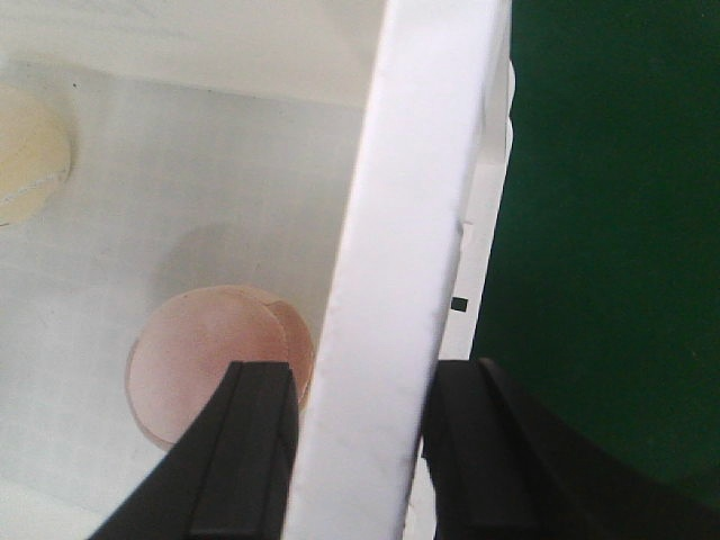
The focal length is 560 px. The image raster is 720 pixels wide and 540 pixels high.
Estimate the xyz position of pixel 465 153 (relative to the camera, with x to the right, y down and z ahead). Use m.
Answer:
(0.016, -0.015, 0.083)

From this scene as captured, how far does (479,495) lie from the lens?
0.08 m

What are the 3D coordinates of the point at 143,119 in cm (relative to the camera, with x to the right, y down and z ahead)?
(-13.3, -8.2, 34.3)

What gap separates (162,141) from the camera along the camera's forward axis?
0.34m

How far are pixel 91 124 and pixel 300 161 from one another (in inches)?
5.37

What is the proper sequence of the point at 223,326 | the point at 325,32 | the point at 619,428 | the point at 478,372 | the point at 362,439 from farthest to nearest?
the point at 619,428, the point at 223,326, the point at 325,32, the point at 478,372, the point at 362,439

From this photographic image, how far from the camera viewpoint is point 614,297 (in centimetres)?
30.5

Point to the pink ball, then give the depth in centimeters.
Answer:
(197,360), 23.6 centimeters

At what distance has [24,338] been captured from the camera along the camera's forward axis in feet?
1.16

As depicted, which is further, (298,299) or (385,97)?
(298,299)

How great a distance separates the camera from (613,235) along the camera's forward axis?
0.31 metres

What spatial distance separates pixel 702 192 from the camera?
30.2 centimetres

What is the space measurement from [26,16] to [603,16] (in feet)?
1.02

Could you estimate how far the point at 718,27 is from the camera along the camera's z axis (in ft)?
1.04

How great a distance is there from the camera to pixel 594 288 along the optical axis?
30.7 centimetres

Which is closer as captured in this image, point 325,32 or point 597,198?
point 325,32

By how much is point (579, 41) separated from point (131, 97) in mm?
272

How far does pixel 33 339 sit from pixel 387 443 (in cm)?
34.4
